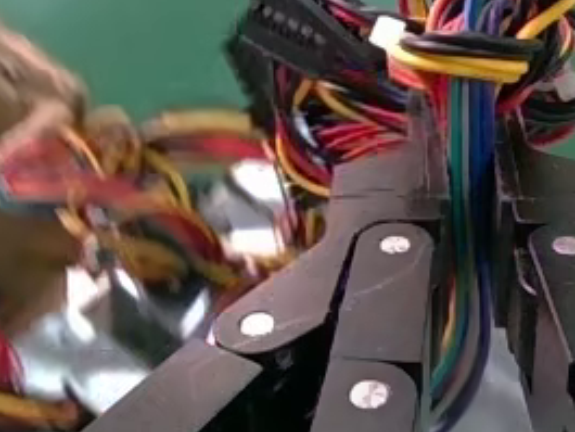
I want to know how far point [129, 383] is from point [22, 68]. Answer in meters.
0.180 m
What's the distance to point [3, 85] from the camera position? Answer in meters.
0.524 m
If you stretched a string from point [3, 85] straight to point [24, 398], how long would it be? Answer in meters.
0.184 m
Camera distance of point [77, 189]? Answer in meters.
0.422 m
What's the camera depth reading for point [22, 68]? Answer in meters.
0.516 m
